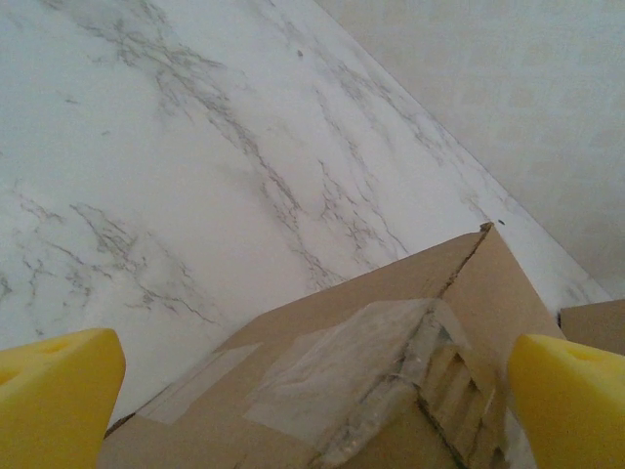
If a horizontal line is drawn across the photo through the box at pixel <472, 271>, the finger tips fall below it.
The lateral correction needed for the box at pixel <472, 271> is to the right.
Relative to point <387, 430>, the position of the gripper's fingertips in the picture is higher.
